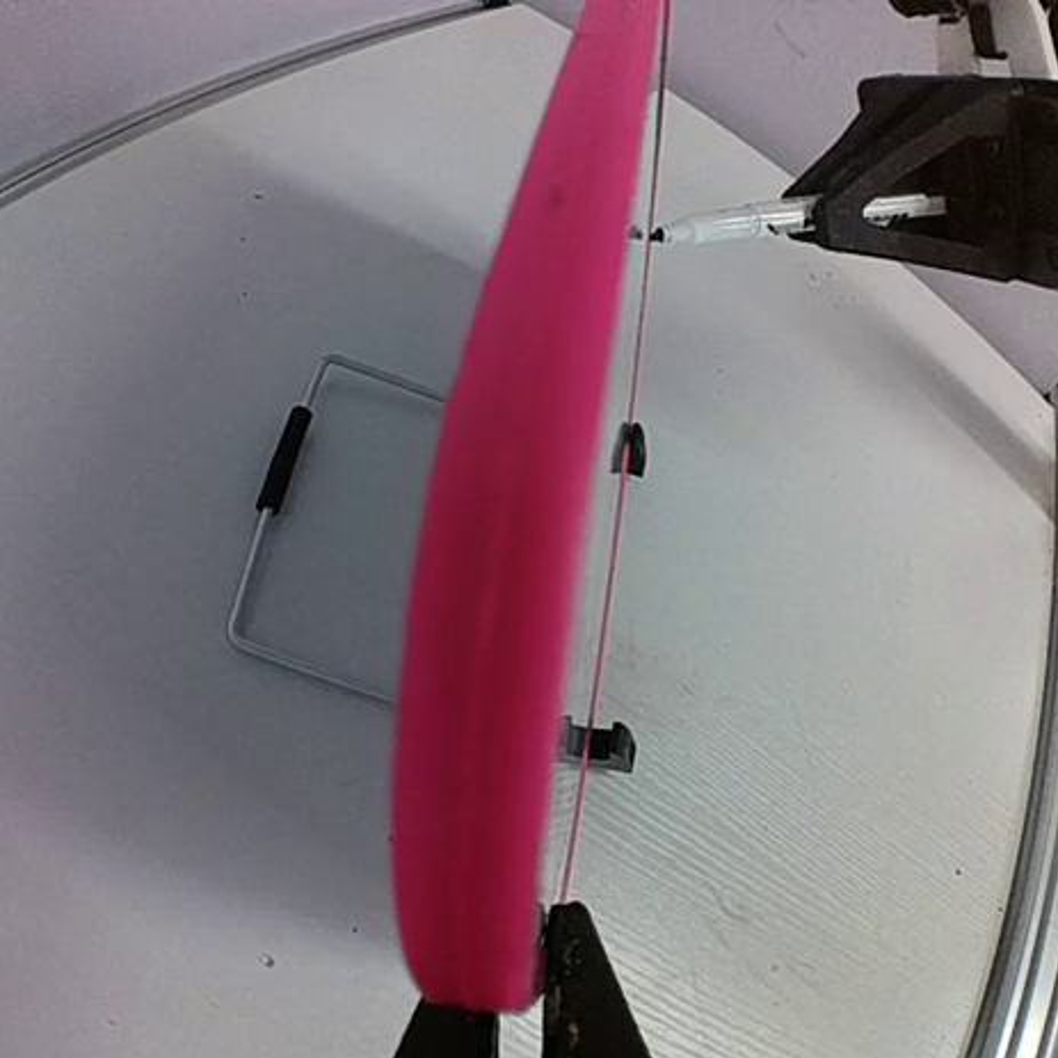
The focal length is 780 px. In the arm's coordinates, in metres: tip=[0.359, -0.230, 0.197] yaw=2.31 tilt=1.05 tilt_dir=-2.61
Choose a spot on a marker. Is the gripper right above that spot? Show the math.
Marker: at (789, 215)
Where the gripper would land: (349, 954)
Gap right in the picture ≈ 0.074 m
Gap up in the picture ≈ 0.178 m
Picture right, in the arm's axes = (cos(yaw), sin(yaw)) = (cos(2.31), sin(2.31)) = (-0.674, 0.739)
Picture up, in the arm's axes = (-sin(yaw), cos(yaw)) = (-0.739, -0.674)
Move = gap right × picture right + gap up × picture up = 0.074 × (-0.674, 0.739) + 0.178 × (-0.739, -0.674) = (-0.181, -0.065) m
Target = tip + move = (0.359, -0.230) + (-0.181, -0.065) = (0.178, -0.295) m
Length of the move = √((-0.181)² + (-0.065)²) = 0.192 m
Lined up (within 0.02 m)? 0.192 ≥ 0.02, so no
